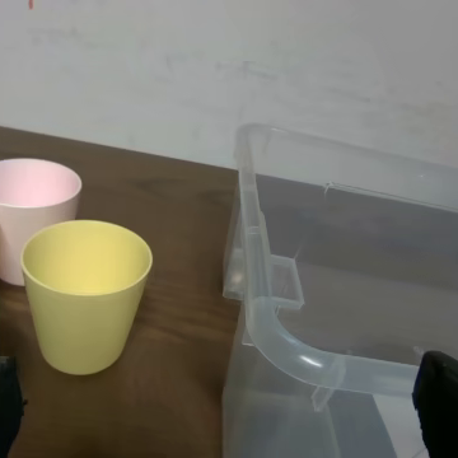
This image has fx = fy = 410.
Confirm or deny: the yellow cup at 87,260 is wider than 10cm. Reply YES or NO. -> NO
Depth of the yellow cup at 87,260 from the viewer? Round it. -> Somewhere near 29cm.
